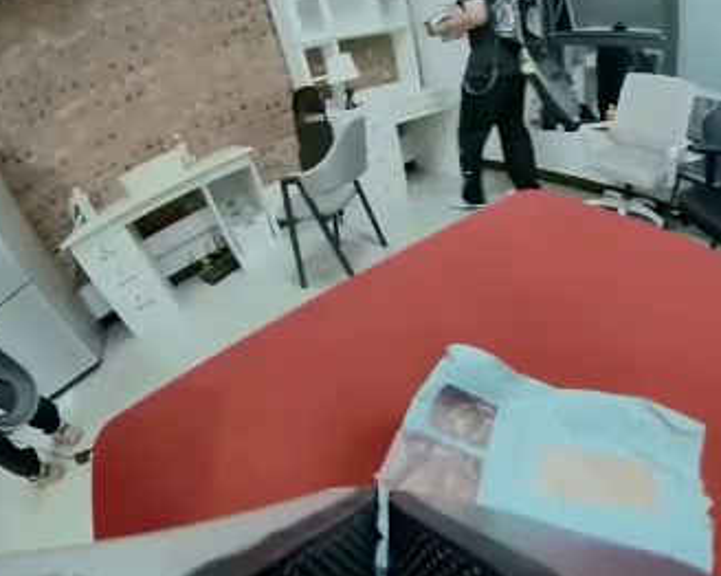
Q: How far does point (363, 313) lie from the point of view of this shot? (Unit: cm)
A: 29.2 cm.
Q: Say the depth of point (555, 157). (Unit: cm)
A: 224.8 cm.
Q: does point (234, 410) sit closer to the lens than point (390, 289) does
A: Yep.
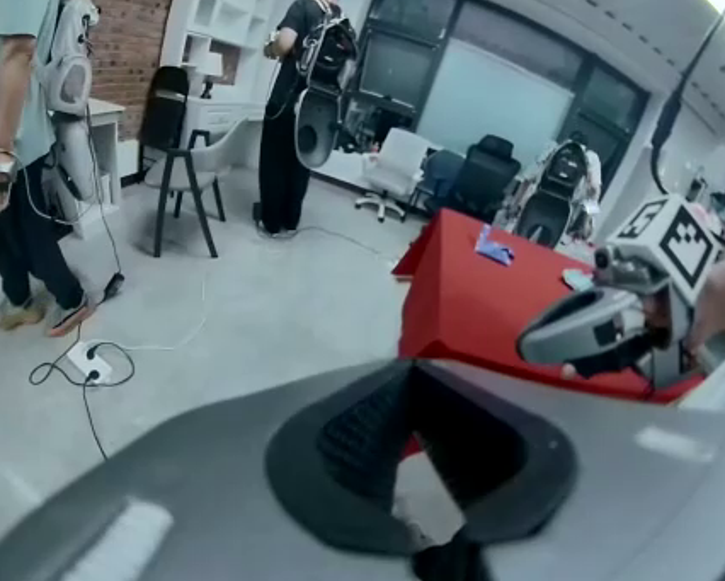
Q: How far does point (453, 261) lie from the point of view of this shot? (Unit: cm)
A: 52.5 cm.
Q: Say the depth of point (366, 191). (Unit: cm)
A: 284.1 cm.
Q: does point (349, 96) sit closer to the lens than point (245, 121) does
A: Nope.
